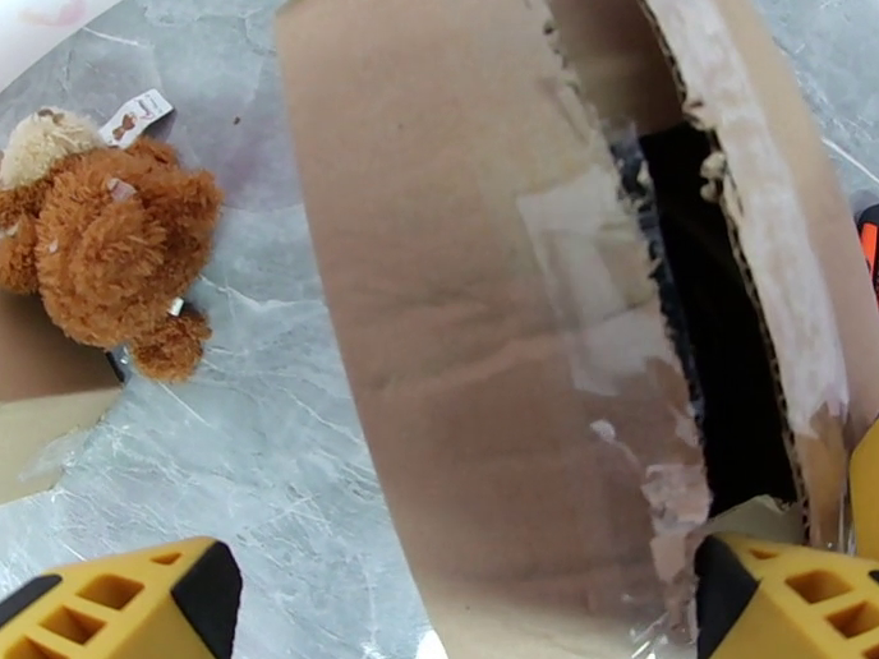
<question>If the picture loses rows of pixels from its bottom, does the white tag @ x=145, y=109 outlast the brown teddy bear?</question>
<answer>yes</answer>
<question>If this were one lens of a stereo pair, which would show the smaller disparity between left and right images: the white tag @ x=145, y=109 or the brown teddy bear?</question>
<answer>the white tag</answer>
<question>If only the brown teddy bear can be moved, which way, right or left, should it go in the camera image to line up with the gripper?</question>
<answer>right</answer>
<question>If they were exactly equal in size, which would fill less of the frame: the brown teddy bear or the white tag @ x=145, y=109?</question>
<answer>the white tag</answer>
